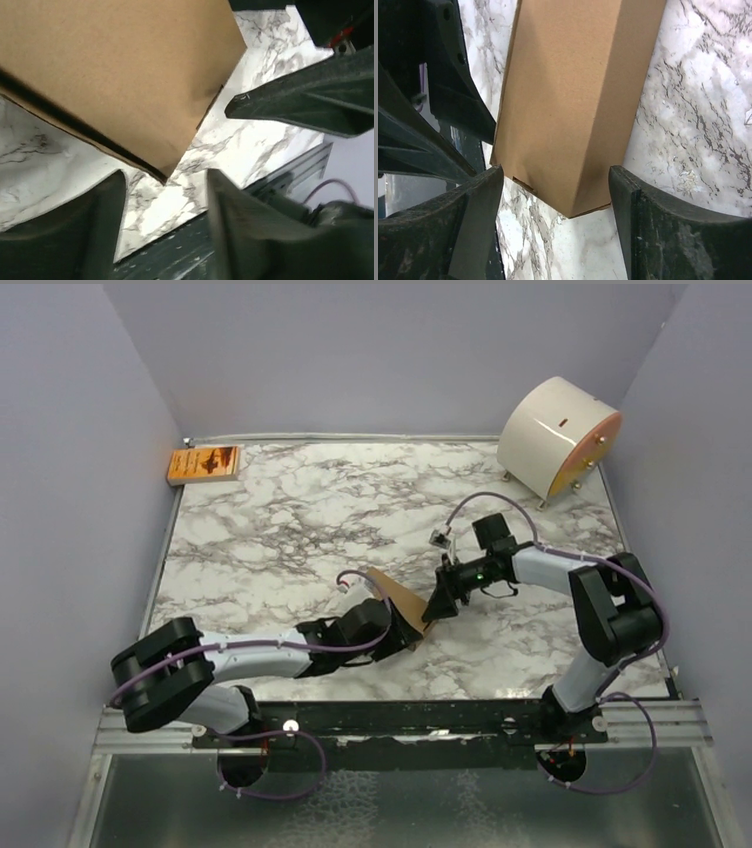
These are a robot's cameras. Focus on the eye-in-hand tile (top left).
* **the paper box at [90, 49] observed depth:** 93mm
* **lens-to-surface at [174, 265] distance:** 296mm
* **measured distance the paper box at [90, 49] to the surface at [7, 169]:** 86mm
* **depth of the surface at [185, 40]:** 126mm
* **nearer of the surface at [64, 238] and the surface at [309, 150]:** the surface at [64, 238]
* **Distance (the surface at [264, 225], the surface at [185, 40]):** 87mm
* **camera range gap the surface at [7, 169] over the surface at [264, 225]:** 63mm
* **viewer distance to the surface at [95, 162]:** 179mm
